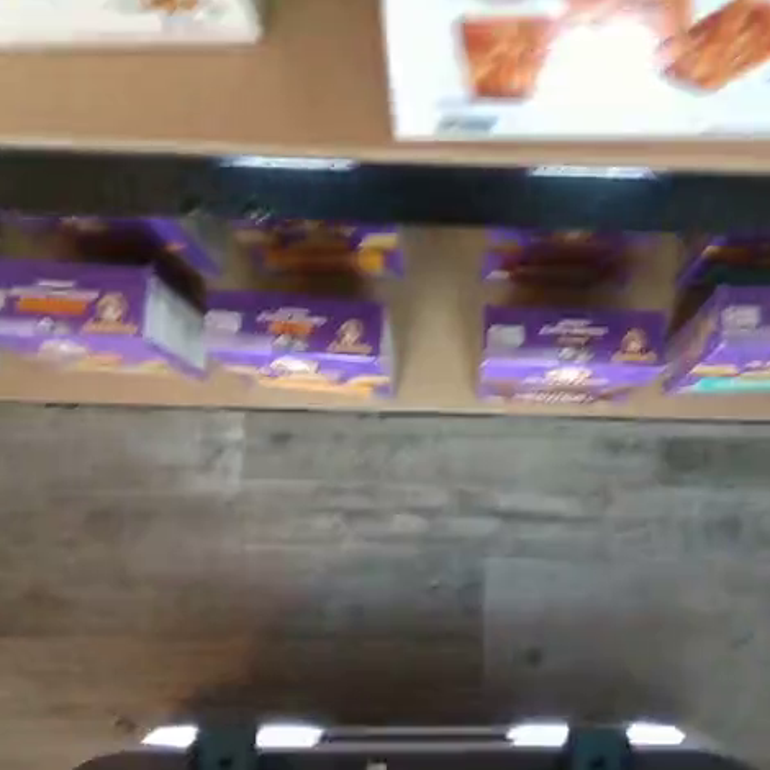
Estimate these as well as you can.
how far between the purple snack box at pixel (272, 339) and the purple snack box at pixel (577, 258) ~11.2 inches.
